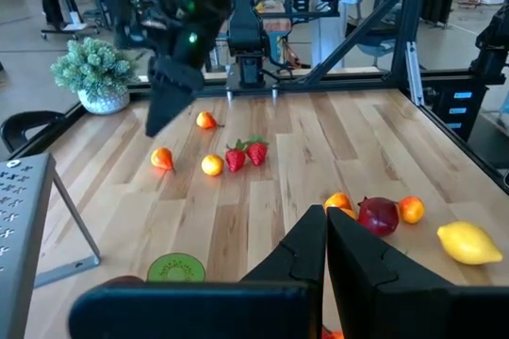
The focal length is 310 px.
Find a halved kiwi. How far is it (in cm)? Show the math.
Position in the image: (175, 267)
Endpoints: (150, 267), (204, 267)
Span in the image = 204 - 150 = 54 px
Physical span ~ 4.8 cm
Distance = focal length * physical span / span in the image = 310 * 4.8 / 54 = 27.6 cm
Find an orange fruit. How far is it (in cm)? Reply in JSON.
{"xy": [211, 161], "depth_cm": 45.8}
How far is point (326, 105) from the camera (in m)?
0.69
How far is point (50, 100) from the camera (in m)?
2.84
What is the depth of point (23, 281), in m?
0.16
